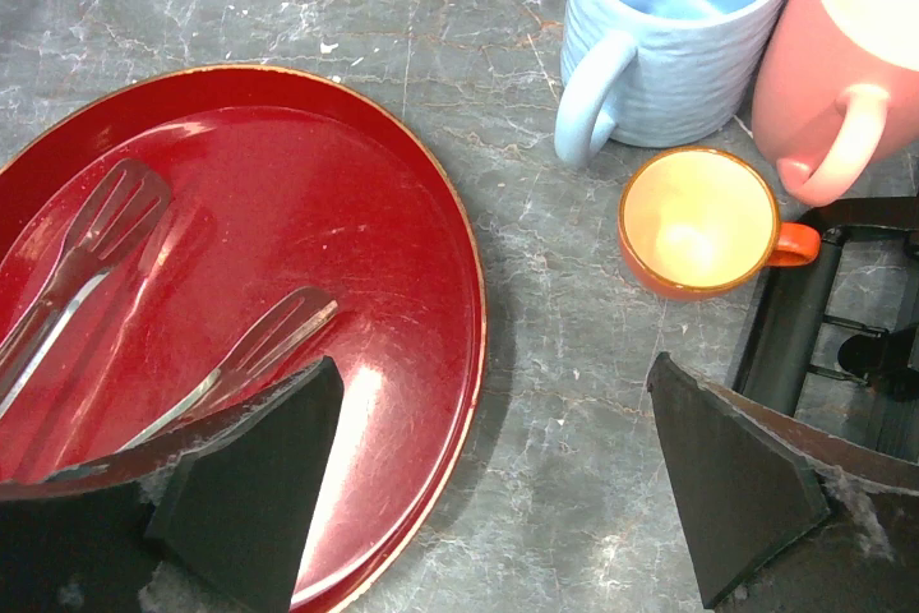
(1) Lateral offset direction of the orange cup at (x=703, y=233) relative to the TCP: left or right?
Solution: Right.
(2) State the distance between the gripper fingertips and the plate at (x=317, y=203). Measure in millimetres.
Solution: 197 mm.
(3) Distance the end effector must still advance to draw even with the orange cup at (x=703, y=233)? Measure in millimetres.
Solution: 87 mm.
